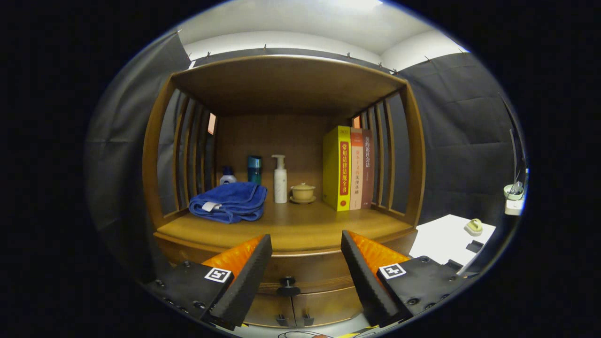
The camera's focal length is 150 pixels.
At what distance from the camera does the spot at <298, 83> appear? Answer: 0.332 m.
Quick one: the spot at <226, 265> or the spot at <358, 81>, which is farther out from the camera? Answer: Looks like the spot at <358, 81>.
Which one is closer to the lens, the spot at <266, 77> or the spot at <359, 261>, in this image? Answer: Closer: the spot at <359, 261>
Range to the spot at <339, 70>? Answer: The camera is 0.255 m from the spot at <339, 70>.
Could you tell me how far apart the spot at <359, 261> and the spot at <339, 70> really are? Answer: Close to 0.373 m.
